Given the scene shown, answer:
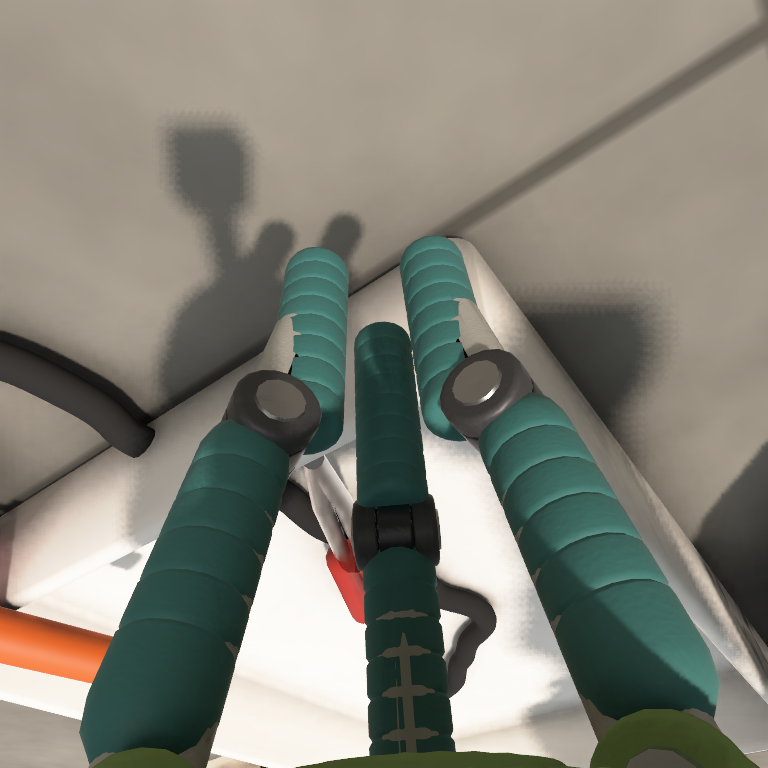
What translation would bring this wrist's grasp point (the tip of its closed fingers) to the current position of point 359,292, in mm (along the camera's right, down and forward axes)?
(-9, -23, 108)

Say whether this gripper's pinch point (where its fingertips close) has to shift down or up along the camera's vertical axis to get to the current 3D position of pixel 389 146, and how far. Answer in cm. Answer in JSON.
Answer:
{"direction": "up", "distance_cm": 6.7}

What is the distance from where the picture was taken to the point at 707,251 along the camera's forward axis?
235 millimetres

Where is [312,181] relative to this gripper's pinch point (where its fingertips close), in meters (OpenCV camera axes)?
(-0.024, -0.058, 0.080)

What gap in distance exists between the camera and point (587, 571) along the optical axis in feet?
0.211

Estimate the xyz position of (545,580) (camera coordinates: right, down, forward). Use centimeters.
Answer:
(1.8, 2.2, 6.8)

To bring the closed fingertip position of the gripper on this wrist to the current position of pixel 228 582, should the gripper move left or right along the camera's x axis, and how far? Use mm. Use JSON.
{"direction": "left", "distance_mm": 17}

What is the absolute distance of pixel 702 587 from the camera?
33.3 cm

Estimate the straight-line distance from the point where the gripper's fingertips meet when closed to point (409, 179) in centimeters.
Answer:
10.0

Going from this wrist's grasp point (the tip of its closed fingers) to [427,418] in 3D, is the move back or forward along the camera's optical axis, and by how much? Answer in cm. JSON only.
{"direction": "back", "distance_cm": 3.1}

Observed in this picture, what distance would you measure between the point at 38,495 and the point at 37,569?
66 millimetres

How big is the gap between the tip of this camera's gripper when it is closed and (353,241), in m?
0.106

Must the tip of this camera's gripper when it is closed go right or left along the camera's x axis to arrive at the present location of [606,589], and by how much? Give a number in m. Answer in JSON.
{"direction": "right", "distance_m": 0.024}

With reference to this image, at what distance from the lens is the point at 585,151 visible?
205mm

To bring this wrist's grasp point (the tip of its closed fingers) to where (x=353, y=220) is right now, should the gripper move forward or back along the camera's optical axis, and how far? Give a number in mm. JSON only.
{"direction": "forward", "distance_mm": 91}

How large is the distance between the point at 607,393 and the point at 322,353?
0.223 m

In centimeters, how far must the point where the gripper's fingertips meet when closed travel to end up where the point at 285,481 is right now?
5.2

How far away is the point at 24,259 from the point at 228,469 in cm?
19.8

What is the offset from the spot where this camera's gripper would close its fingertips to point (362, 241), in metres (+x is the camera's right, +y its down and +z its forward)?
(-0.007, -0.041, 0.098)

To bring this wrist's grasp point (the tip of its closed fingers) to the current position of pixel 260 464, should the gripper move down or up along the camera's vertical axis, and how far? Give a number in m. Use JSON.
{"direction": "down", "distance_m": 0.024}
